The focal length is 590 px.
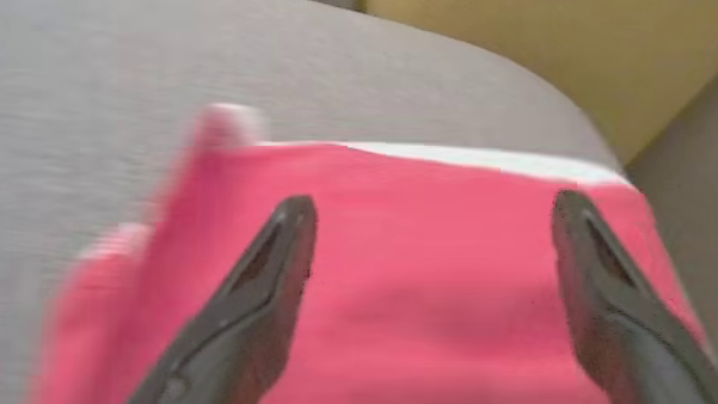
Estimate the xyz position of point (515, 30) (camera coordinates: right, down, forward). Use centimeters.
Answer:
(11.3, -12.4, 40.8)

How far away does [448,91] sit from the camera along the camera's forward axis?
29.3 cm

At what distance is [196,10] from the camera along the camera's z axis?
27.1 cm

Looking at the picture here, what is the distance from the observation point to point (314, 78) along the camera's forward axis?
0.26 metres

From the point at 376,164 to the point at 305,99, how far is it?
50mm

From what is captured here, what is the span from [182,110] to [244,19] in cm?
7.4

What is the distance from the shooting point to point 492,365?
0.626 ft

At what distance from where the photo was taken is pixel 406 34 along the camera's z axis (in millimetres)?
319

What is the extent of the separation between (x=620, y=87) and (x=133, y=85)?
0.38 m

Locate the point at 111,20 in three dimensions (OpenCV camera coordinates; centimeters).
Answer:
(-10.0, -7.4, 24.7)

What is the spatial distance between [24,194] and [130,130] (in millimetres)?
40

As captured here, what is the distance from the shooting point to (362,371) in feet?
0.60

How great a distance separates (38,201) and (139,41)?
0.286 ft

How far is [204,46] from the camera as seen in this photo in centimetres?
25.4

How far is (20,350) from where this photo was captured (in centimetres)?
15.9

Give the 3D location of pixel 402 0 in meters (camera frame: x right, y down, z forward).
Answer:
(0.033, -0.153, 0.437)

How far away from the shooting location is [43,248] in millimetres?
177
